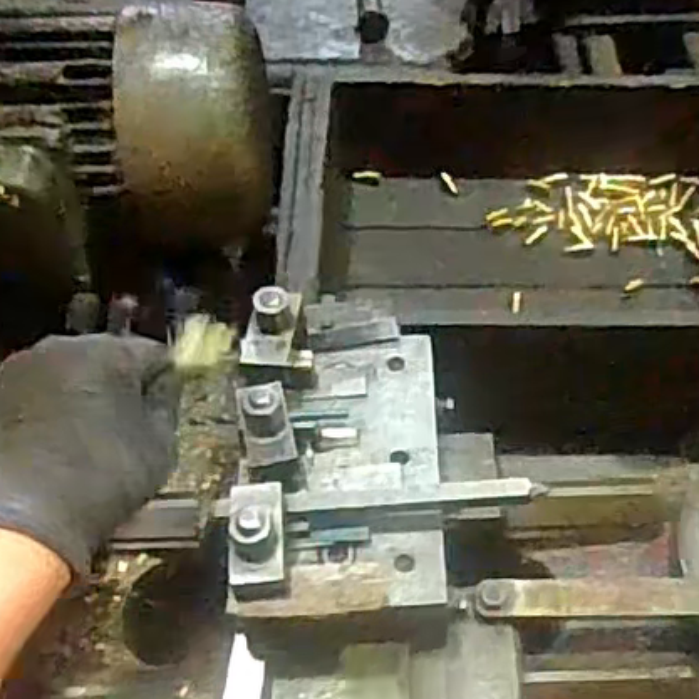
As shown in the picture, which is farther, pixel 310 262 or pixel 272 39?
pixel 272 39

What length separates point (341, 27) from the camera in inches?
37.63

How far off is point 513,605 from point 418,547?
0.068m

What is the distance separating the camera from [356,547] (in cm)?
48.5

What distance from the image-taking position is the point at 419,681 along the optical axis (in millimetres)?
482

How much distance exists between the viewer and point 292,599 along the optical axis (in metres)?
0.443

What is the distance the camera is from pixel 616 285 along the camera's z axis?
827 mm

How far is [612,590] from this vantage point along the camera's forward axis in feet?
1.641

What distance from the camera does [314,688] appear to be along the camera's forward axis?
0.476 meters

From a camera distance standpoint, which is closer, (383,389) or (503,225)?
(383,389)

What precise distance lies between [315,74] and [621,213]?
305 mm

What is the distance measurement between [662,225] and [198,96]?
43.6 cm

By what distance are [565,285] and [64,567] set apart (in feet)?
1.890

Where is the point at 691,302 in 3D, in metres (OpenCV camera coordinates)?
(0.279, -0.038, 0.761)

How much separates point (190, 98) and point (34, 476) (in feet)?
1.208

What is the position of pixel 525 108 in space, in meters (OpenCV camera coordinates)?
(0.164, -0.222, 0.893)

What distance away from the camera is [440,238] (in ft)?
2.889

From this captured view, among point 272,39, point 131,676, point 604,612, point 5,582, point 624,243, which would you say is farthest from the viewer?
point 272,39

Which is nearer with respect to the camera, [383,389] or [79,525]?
[79,525]

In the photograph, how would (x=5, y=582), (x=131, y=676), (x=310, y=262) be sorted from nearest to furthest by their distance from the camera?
1. (x=5, y=582)
2. (x=131, y=676)
3. (x=310, y=262)

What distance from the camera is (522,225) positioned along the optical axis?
34.63 inches

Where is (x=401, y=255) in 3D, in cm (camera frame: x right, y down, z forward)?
(4.8, -8.4, 86.9)

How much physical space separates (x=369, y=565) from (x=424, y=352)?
0.492 feet
